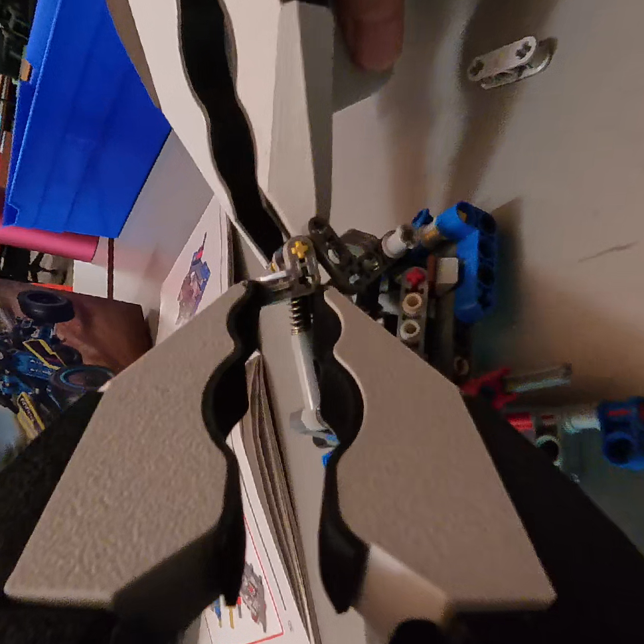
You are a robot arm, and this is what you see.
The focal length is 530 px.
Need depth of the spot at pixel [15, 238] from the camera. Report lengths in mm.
563 mm

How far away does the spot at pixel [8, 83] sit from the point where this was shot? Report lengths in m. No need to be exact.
3.96 m

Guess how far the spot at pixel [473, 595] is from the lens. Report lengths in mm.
64 mm

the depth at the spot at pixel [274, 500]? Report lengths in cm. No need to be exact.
22 cm

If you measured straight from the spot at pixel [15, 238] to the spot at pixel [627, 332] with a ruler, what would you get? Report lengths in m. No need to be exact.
0.60 m

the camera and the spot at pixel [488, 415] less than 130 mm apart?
Yes

